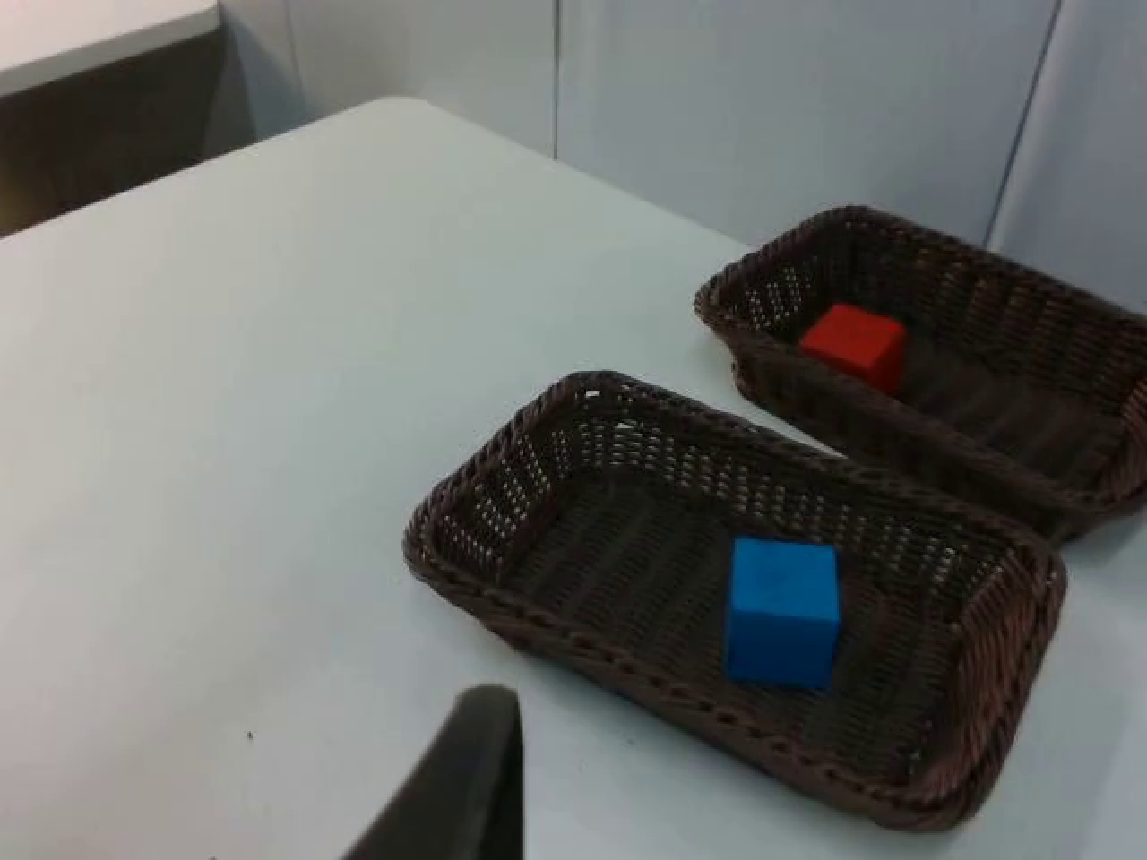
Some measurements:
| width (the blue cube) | 0.051 m |
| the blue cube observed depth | 0.508 m |
